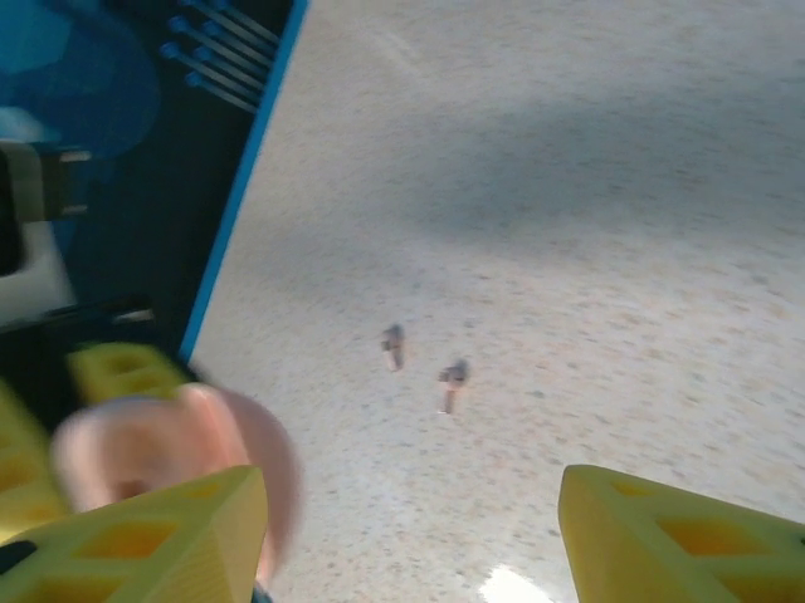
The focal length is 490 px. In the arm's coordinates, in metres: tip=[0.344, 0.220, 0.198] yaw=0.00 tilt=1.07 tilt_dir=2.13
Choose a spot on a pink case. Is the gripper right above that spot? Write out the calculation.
Pink case: pixel (151, 446)
Spot straight below the gripper: (704, 493)
Error right in the image ≈ -0.042 m
Error up in the image ≈ 0.009 m
Image right, in the arm's axes = (cos(yaw), sin(yaw)) = (cos(0.00), sin(0.00)) = (1.000, 0.000)
Image up, in the arm's axes = (-sin(yaw), cos(yaw)) = (0.000, 1.000)
Move = error right × image right + error up × image up = -0.042 × (1.000, 0.000) + 0.009 × (0.000, 1.000) = (-0.042, 0.009) m
Goal = tip + move = (0.344, 0.220) + (-0.042, 0.009) = (0.302, 0.229) m
Length of the move = √((-0.042)² + 0.009²) = 0.043 m
Lined up (within 0.02 m)? 0.043 ≥ 0.02, so no
